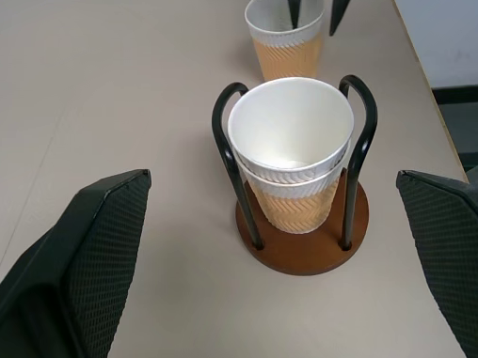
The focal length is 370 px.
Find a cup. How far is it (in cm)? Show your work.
Pixel: (287, 51)
Edges: (251, 33), (320, 33)
Size in the image = 320 − 251 = 69 px
Physical size ≈ 6.1 cm
Distance = focal length × physical size ÷ size in the image = 370 × 6.1 ÷ 69 = 32.7 cm
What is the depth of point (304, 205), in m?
0.24
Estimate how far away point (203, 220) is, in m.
0.32
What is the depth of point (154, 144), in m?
0.37
